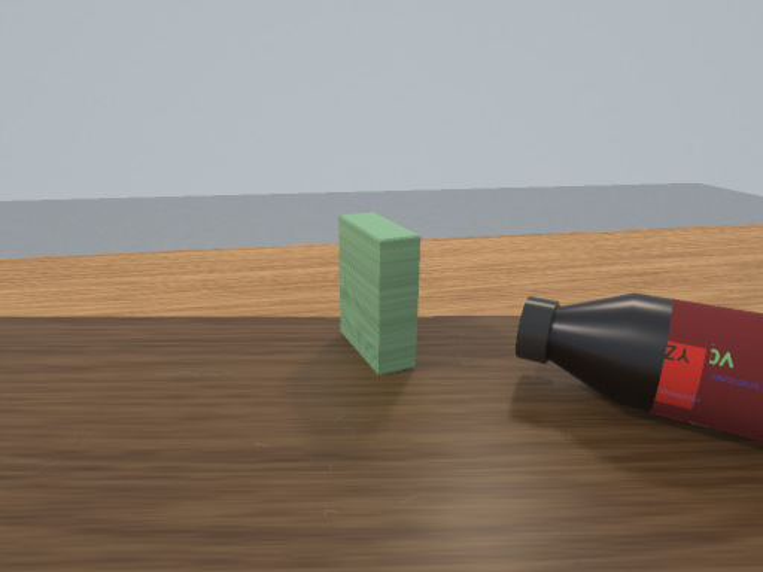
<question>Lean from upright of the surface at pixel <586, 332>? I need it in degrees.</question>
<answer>~31 deg.</answer>
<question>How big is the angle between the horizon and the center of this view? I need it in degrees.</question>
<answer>~21 deg.</answer>
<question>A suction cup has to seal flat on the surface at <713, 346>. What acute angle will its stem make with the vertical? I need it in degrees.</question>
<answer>~48 deg.</answer>
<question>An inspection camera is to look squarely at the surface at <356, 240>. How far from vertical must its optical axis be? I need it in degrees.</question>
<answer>~90 deg.</answer>
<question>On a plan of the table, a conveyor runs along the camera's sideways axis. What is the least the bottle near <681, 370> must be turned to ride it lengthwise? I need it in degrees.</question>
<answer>~28 deg.</answer>
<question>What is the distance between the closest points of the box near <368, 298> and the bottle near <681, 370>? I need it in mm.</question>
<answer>~46 mm.</answer>
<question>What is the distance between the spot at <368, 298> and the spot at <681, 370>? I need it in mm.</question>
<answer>~132 mm.</answer>
